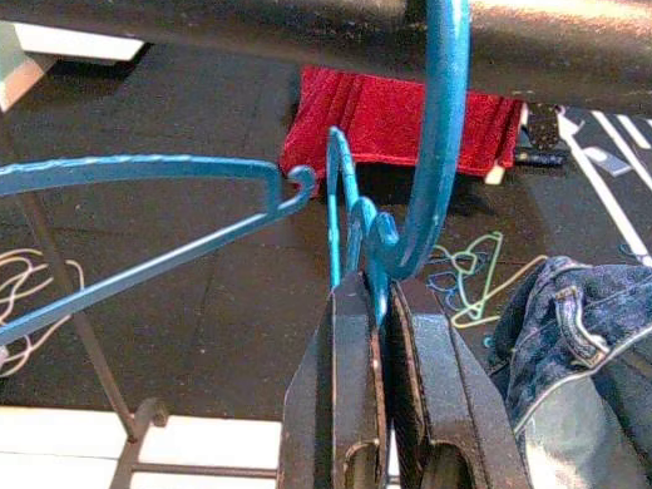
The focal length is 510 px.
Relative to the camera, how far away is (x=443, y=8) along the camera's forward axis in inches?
3.45

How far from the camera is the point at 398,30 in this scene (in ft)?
0.30

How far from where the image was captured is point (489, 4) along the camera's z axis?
0.09m

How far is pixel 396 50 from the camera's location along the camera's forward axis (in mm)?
95

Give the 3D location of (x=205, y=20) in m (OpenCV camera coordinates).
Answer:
(-0.021, -0.040, 0.088)

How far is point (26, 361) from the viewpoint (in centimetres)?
105.2

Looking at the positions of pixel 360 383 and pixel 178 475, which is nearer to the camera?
pixel 360 383

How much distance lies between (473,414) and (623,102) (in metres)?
0.07

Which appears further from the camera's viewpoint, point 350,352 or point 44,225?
point 44,225

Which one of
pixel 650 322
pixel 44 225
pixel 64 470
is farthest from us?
pixel 64 470

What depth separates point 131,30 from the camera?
0.297 feet

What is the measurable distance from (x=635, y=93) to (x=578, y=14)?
0.066ft

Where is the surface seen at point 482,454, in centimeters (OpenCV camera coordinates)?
(2.0, 2.7, 6.7)

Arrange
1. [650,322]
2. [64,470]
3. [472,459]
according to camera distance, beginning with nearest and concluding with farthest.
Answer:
[472,459] < [650,322] < [64,470]

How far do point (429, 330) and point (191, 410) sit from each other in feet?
3.34

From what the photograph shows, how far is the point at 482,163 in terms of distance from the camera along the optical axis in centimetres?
128.0

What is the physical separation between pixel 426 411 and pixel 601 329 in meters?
0.21

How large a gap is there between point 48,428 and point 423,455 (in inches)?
42.60

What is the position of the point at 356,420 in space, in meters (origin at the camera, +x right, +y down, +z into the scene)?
(0.004, 0.023, 0.067)

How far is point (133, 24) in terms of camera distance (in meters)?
0.09

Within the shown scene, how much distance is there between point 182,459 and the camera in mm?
937

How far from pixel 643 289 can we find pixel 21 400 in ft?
3.57

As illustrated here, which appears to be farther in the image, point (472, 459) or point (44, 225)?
point (44, 225)
